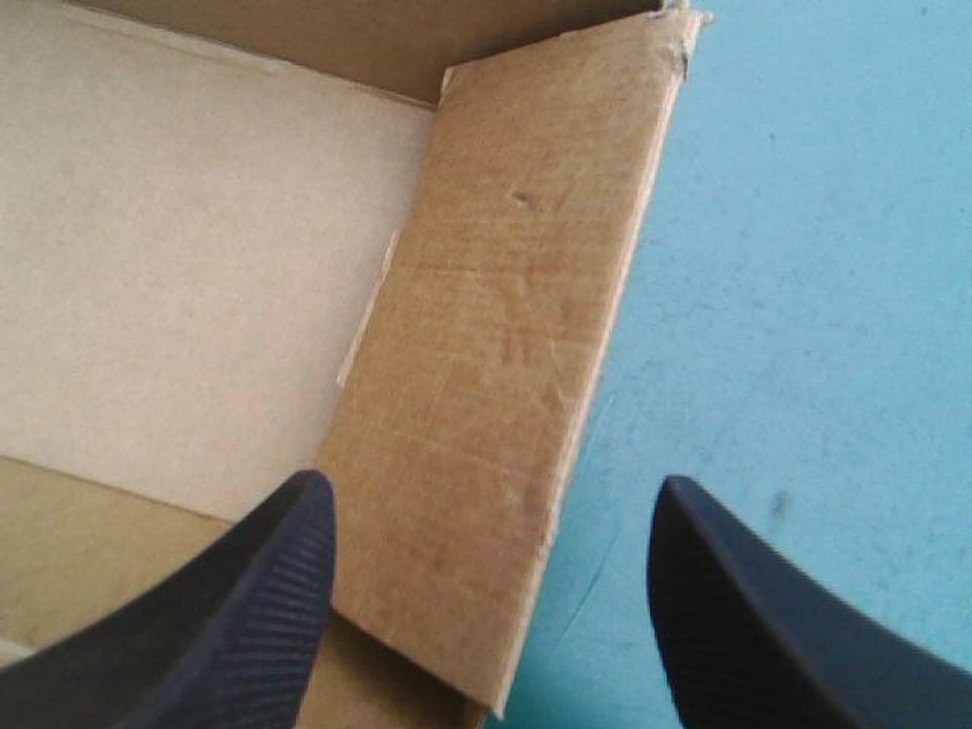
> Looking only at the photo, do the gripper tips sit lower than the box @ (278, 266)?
yes
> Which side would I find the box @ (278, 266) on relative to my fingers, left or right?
left
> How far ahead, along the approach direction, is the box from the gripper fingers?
17.4cm
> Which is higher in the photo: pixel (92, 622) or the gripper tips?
the gripper tips
